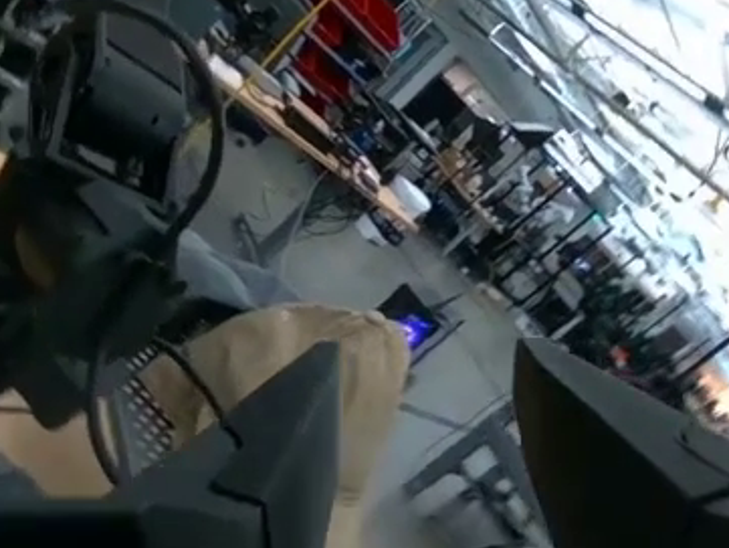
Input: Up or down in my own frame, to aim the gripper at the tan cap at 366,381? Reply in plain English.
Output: You'd move down.
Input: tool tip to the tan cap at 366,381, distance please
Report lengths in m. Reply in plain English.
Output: I'd put it at 0.385 meters.
